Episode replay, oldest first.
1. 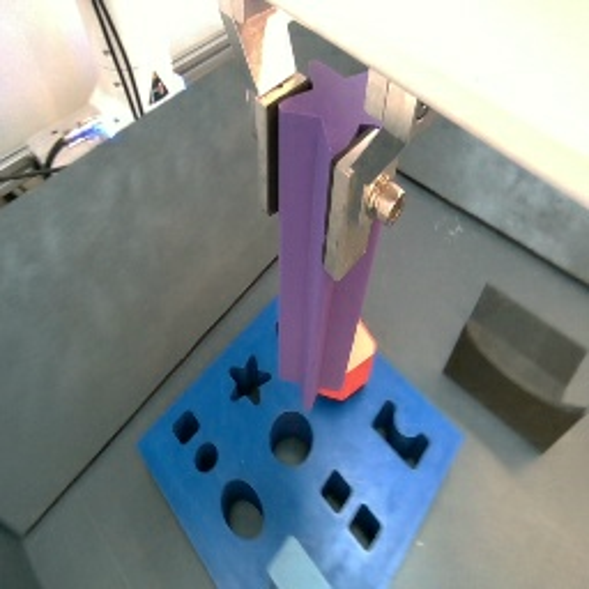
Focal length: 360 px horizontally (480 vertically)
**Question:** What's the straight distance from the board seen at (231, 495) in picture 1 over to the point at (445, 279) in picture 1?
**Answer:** Approx. 36cm.

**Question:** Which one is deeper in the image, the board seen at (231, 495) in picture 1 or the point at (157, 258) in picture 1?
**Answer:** The point at (157, 258) in picture 1.

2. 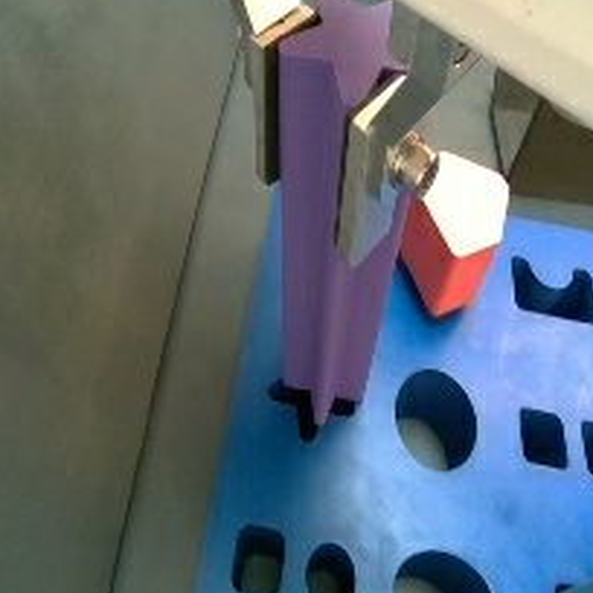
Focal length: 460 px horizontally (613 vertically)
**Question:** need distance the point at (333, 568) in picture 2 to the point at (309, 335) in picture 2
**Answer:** Approx. 11cm.

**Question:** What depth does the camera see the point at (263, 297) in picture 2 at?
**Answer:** Approx. 27cm.

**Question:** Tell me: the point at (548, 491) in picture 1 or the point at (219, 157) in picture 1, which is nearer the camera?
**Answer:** The point at (548, 491) in picture 1.

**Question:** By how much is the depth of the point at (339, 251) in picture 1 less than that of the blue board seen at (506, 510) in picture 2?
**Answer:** 9cm.

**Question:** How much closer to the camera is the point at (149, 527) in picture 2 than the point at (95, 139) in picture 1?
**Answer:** 36cm.

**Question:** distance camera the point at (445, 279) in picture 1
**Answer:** Approx. 51cm.

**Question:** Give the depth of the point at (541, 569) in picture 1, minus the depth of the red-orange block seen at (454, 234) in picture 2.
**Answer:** 11cm.

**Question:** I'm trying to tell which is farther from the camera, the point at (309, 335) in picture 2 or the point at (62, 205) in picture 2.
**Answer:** The point at (62, 205) in picture 2.

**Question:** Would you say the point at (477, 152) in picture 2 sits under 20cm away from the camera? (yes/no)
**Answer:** No.

